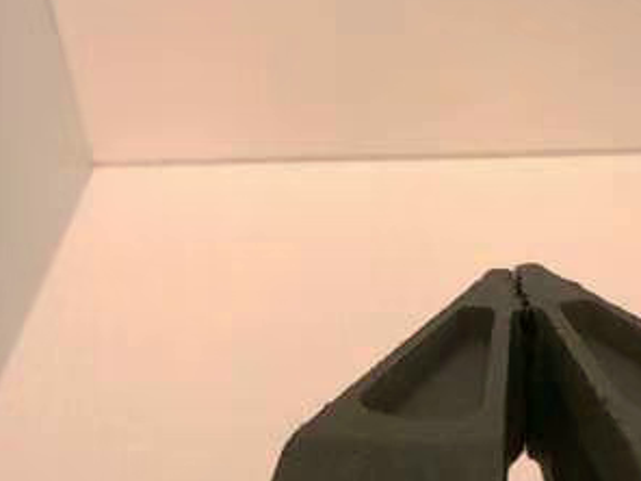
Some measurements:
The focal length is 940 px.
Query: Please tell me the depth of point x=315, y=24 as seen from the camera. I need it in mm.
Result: 638 millimeters.
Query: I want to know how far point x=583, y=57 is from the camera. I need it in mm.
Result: 635 millimeters.
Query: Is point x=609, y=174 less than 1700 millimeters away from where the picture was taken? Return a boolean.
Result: True
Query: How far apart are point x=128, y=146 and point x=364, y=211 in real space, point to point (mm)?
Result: 189 millimeters.
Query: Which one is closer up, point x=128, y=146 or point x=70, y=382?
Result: Point x=70, y=382.
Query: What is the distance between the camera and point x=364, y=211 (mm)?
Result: 670 millimeters.
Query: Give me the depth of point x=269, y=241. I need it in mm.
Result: 658 millimeters.
